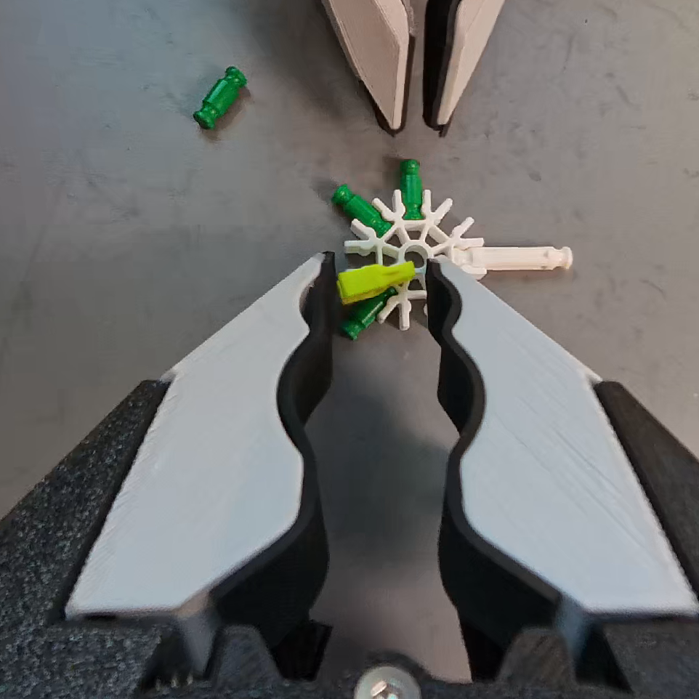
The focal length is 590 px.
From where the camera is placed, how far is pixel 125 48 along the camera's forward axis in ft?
0.534

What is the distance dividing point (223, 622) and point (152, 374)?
0.094 metres

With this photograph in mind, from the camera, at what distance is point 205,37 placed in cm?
16.4

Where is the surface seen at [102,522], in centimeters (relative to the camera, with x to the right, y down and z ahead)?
(-3.0, 2.1, 7.5)

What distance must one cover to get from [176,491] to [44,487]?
0.018 metres

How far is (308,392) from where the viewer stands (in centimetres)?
10.6

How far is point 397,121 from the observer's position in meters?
0.146

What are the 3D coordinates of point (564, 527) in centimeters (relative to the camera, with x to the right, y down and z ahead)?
(2.7, 2.2, 7.1)

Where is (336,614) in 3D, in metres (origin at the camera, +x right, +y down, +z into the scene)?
(-0.002, 0.064, 0.145)

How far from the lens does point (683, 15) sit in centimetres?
17.4

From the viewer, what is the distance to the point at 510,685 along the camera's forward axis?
0.053m

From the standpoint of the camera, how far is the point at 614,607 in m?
0.063

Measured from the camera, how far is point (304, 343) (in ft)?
0.341

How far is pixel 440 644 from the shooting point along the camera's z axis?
0.476 ft
